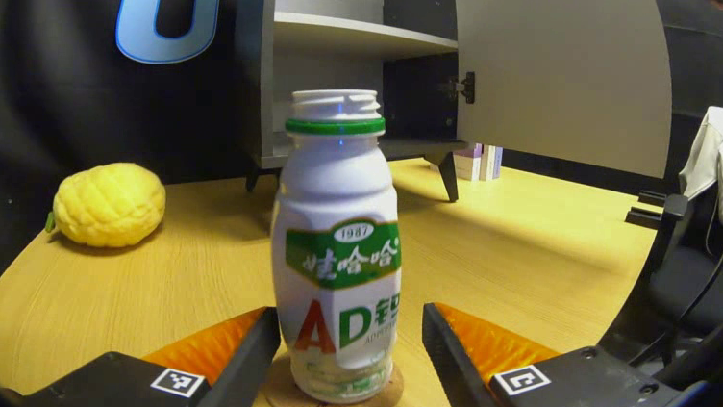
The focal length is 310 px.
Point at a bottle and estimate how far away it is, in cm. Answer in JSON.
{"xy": [335, 206], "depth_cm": 10.4}
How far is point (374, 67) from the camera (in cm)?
71.7
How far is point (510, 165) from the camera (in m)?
1.109
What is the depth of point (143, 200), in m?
0.354
